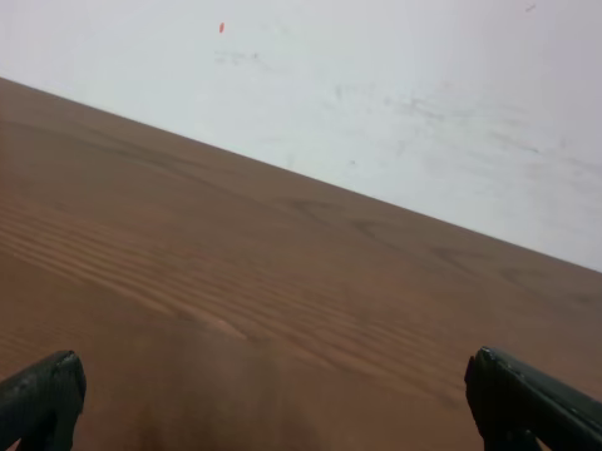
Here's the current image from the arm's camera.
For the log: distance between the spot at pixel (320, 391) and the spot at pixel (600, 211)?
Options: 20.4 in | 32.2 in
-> 20.4 in
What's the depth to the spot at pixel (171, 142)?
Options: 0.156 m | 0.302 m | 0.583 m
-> 0.583 m
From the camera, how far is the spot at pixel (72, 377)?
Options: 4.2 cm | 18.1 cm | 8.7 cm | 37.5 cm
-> 8.7 cm
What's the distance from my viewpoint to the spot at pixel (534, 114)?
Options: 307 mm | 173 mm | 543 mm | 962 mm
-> 543 mm
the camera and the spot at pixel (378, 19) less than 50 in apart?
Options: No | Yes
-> Yes
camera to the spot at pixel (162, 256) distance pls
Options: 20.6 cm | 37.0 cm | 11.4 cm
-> 37.0 cm
